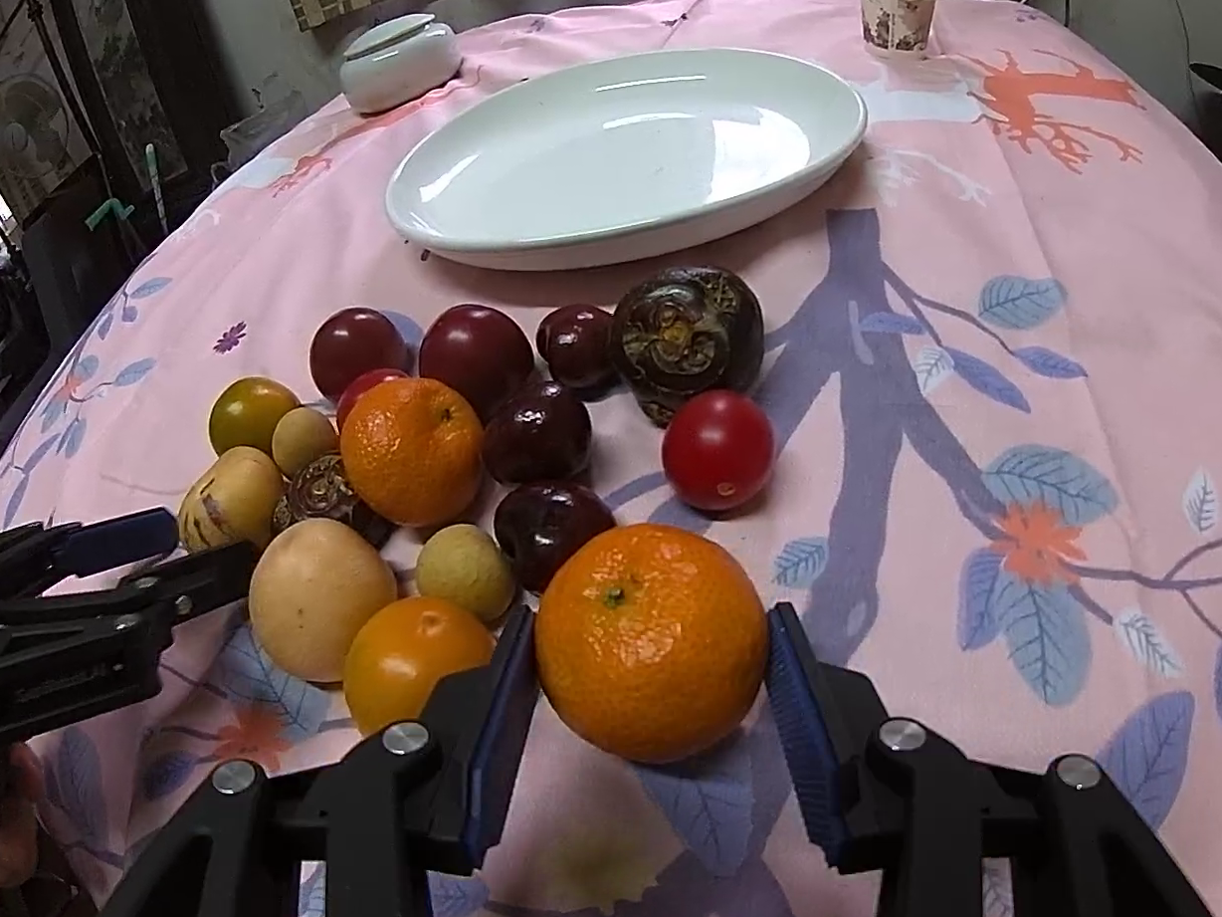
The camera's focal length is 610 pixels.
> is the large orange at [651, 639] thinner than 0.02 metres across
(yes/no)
no
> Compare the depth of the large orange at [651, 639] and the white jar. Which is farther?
the white jar
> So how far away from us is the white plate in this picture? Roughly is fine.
0.31 metres
